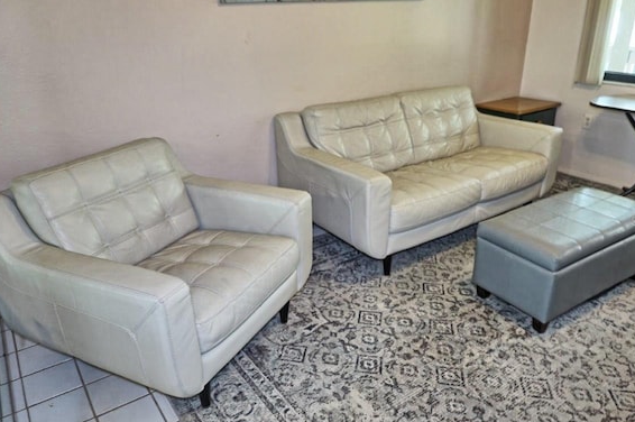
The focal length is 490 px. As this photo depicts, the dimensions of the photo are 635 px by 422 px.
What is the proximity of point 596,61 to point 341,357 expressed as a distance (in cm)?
320

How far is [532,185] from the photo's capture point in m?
3.27

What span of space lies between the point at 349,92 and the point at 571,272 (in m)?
1.82

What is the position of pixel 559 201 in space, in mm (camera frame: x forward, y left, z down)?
(2608, -1308, -51)

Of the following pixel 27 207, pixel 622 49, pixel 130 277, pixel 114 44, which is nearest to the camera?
pixel 130 277

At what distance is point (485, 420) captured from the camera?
177 centimetres

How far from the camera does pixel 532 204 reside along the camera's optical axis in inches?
102

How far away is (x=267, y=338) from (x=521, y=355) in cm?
114

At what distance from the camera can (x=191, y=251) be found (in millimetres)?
2172

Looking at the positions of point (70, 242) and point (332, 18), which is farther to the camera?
point (332, 18)

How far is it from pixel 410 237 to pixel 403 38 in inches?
60.8

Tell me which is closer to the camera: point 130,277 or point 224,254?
point 130,277

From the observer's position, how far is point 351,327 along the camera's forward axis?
2.32m

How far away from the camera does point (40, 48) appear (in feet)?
7.22

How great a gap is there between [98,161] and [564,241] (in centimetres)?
212

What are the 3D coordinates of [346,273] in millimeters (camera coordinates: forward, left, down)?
(2803, -166, 361)

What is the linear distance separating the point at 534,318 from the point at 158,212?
5.96 ft

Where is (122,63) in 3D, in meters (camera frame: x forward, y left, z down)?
(2.42, 0.96, -0.72)

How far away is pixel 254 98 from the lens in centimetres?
289

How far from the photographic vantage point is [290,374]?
2.04 m

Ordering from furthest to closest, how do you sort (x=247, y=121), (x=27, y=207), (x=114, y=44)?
(x=247, y=121), (x=114, y=44), (x=27, y=207)

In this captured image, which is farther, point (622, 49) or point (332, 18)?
point (622, 49)

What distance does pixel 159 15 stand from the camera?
8.05ft
